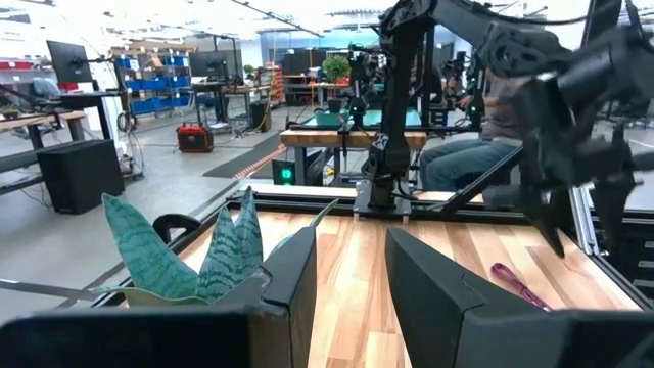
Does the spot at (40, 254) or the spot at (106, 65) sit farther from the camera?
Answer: My answer is the spot at (106, 65).
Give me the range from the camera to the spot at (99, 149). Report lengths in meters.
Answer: Estimated at 3.02 m.
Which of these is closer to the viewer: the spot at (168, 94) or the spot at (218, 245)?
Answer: The spot at (218, 245) is closest.
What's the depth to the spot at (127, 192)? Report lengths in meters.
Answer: It's roughly 3.26 m from the lens.
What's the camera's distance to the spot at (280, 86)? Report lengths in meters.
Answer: About 5.55 m.
